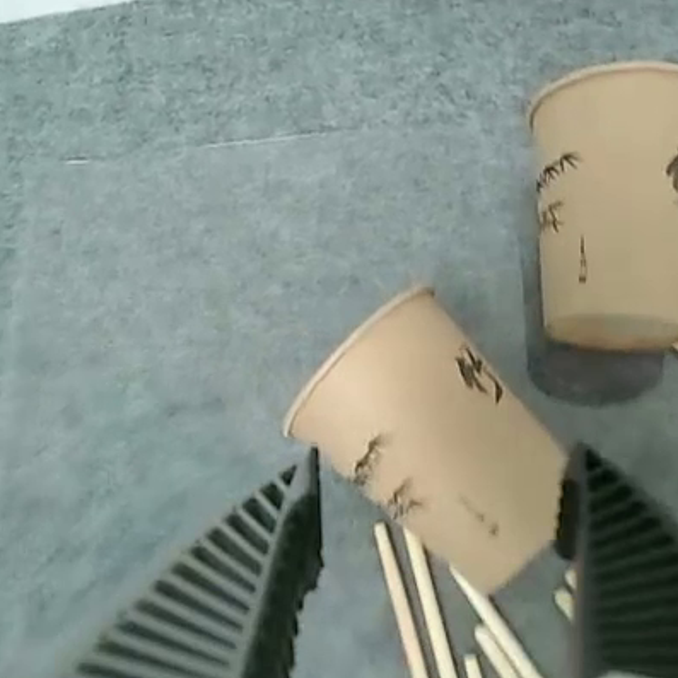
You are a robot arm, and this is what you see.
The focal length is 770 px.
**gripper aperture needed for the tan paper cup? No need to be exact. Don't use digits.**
Six centimetres

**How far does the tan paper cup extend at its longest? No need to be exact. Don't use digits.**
Nine centimetres

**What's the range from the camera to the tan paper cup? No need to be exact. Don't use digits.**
Twenty-three centimetres

